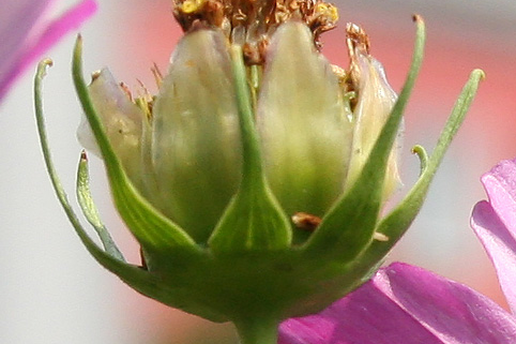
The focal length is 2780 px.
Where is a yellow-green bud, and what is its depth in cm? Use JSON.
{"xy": [251, 155], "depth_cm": 14.2}
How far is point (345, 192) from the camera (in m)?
0.147
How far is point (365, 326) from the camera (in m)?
0.163
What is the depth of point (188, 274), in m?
0.145
